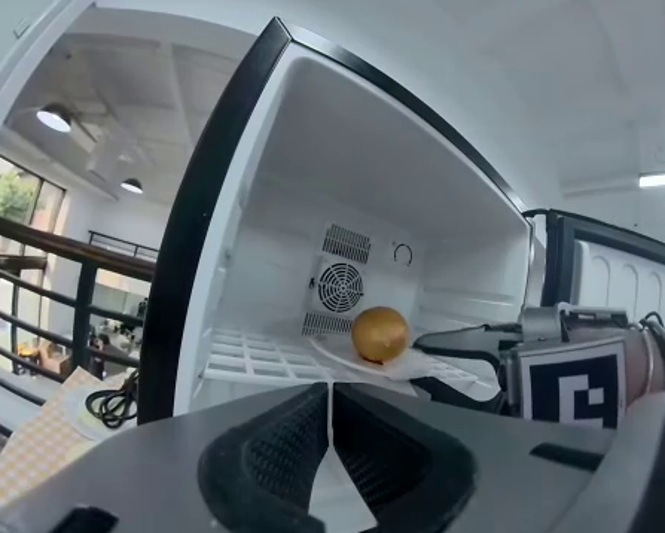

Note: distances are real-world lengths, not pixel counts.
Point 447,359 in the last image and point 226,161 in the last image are forty centimetres apart.
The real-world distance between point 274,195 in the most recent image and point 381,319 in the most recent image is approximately twenty-three centimetres.
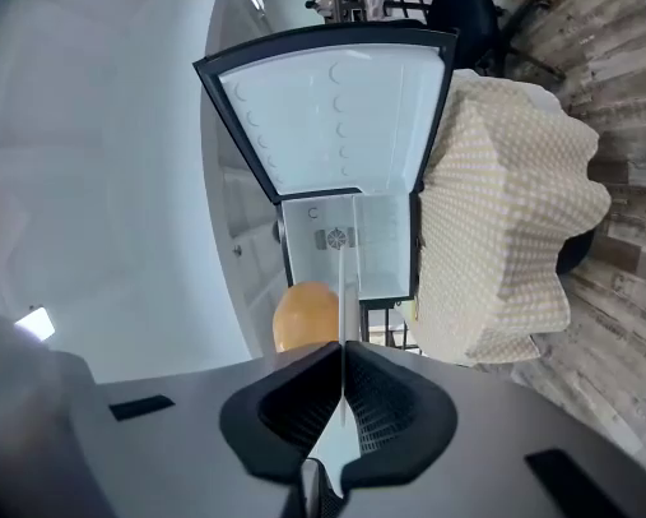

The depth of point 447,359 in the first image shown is thirty-four centimetres.
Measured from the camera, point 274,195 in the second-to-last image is thirty-two centimetres away.
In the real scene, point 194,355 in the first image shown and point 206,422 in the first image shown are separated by five centimetres, point to point.
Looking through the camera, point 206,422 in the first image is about six centimetres away.
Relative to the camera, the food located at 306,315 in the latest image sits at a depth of fourteen centimetres.
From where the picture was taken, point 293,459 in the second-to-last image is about seven centimetres away.
